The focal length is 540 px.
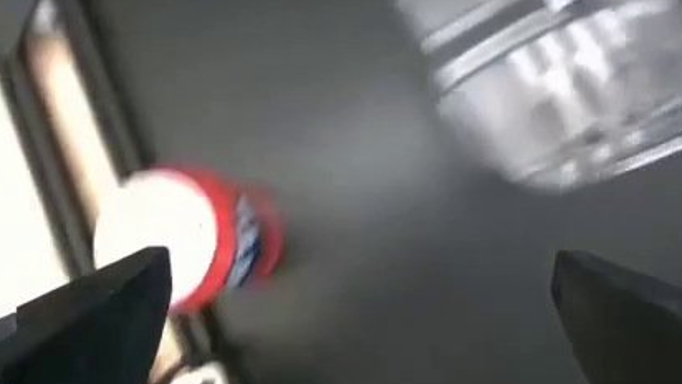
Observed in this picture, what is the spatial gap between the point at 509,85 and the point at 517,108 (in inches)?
0.62

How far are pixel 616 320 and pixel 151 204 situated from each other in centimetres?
19.2

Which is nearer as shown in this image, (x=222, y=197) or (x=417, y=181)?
(x=222, y=197)

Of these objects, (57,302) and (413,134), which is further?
(413,134)

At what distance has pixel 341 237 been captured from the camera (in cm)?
35.1

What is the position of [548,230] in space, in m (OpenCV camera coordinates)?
(0.128, 0.024, 0.339)

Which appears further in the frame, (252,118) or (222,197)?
(252,118)

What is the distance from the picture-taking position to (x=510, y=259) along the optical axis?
1.115 ft

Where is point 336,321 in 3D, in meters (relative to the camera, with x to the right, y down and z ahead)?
(-0.003, 0.083, 0.347)

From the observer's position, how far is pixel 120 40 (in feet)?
1.231

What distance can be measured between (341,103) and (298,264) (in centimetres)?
11.0

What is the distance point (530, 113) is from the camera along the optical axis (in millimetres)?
343

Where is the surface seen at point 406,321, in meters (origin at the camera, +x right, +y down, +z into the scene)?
(0.041, 0.082, 0.343)

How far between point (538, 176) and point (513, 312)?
8.6 centimetres

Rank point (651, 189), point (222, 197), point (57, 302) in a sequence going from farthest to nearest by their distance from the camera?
point (651, 189)
point (222, 197)
point (57, 302)

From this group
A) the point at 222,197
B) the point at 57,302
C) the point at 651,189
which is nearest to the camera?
the point at 57,302

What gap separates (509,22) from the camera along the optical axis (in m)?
0.347

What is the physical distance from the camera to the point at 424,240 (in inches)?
13.61

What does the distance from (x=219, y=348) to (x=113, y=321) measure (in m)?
0.283

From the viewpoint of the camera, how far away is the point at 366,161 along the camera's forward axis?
0.353 metres

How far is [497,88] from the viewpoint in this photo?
1.134 feet

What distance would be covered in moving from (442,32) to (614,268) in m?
0.282

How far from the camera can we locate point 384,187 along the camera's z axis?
1.150 ft
